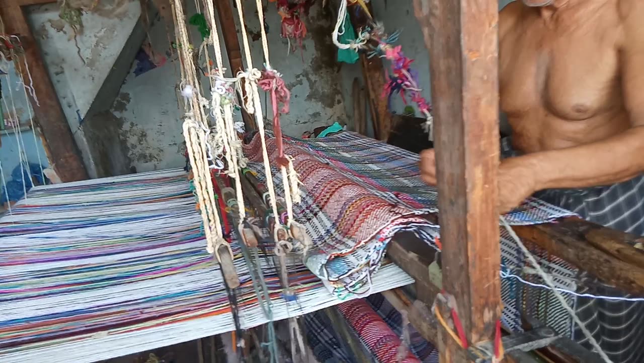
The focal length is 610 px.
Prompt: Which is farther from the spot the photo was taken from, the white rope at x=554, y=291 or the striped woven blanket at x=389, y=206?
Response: Farther: the striped woven blanket

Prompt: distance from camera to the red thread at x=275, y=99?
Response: Approximately 5.1 feet.

